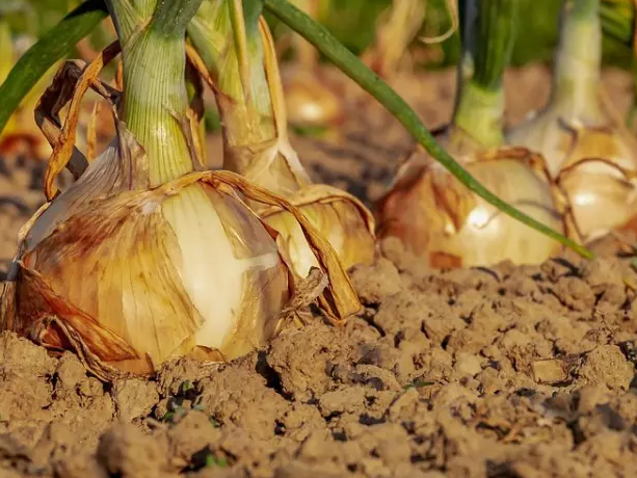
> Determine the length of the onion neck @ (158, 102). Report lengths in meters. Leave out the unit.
0.046
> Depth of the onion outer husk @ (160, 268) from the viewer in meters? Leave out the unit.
0.567
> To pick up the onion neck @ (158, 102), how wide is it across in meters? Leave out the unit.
0.019
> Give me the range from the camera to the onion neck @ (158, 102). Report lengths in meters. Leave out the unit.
0.590
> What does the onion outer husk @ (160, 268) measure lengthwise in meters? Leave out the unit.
0.098
